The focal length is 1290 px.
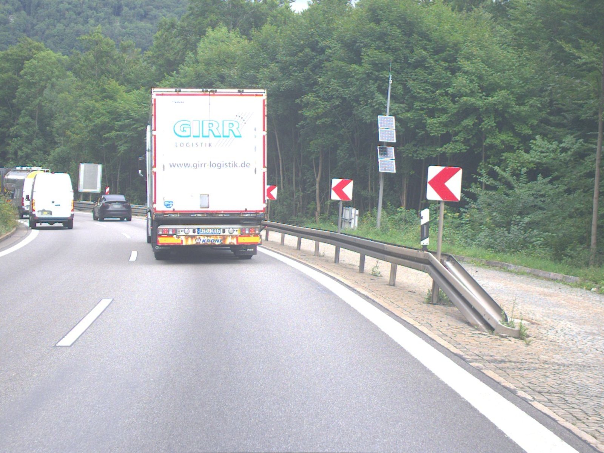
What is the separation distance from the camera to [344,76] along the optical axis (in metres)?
72.4

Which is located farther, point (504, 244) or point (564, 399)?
point (504, 244)

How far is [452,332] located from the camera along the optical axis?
15.2m

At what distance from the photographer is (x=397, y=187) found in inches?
2888

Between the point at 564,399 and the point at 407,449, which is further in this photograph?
the point at 564,399

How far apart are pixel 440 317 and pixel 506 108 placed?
50.5 metres

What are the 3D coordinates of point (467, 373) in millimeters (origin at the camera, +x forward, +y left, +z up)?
(11510, -1471, -1292)

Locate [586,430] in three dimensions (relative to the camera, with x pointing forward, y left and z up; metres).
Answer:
(8.87, -1.94, -1.39)

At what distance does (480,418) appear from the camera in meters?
9.12

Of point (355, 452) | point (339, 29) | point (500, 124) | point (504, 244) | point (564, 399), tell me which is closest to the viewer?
point (355, 452)

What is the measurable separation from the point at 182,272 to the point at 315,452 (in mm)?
18447

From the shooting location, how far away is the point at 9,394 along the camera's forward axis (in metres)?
10.1

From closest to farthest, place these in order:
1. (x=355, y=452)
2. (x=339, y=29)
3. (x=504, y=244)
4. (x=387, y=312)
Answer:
(x=355, y=452) < (x=387, y=312) < (x=504, y=244) < (x=339, y=29)

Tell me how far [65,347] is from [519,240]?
35103mm

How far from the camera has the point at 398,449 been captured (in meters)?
7.92

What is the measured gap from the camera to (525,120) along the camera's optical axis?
217 feet

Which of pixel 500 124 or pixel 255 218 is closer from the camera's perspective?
pixel 255 218

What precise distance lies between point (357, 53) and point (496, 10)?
12853 mm

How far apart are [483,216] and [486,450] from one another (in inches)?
1871

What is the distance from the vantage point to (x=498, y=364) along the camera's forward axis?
40.7 feet

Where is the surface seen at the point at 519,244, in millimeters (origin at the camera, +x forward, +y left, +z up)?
(47218, -7908, -658)

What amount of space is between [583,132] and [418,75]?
977cm

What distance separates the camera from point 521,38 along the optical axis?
246 feet
